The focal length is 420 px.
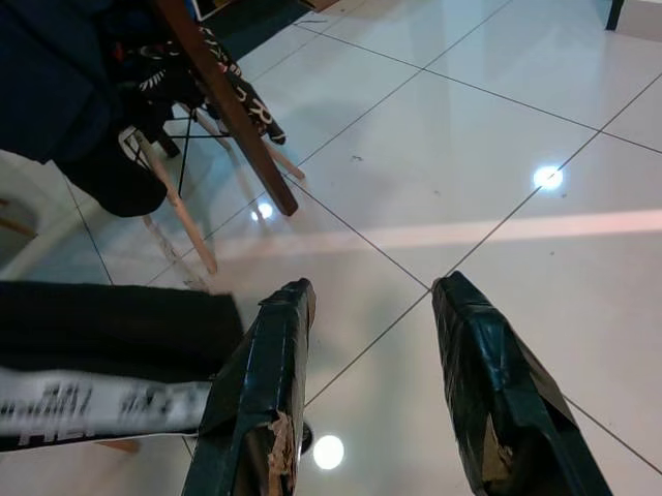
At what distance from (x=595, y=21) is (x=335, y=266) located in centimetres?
101.4

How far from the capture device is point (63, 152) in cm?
59.0

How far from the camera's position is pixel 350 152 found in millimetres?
1164

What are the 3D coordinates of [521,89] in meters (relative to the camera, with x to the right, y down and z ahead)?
(0.502, -0.411, 1.105)

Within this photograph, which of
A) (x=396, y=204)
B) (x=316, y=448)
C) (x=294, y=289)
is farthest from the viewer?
(x=396, y=204)

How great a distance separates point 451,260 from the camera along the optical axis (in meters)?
0.888

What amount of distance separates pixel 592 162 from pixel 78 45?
3.232 ft

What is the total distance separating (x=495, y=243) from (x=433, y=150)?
31.8cm

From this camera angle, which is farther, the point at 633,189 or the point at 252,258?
the point at 252,258

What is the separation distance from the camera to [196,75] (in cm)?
79.0

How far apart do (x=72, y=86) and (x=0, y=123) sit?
3.92 inches

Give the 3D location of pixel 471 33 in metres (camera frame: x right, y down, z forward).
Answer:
(0.437, -0.664, 1.312)

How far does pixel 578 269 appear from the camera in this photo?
0.810 metres

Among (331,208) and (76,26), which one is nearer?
(76,26)

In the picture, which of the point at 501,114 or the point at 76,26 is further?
the point at 501,114

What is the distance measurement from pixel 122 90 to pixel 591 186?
946mm

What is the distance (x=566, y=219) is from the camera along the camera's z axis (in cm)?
86.7

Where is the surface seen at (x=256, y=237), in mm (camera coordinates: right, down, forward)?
(-196, -20, 1088)

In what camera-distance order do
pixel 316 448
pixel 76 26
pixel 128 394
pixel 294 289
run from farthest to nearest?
pixel 316 448 > pixel 76 26 > pixel 128 394 > pixel 294 289

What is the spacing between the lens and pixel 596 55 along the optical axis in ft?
3.587

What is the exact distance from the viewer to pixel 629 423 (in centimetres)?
64.4

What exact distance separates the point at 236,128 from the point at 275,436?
2.870 ft

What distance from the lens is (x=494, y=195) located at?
3.100 feet
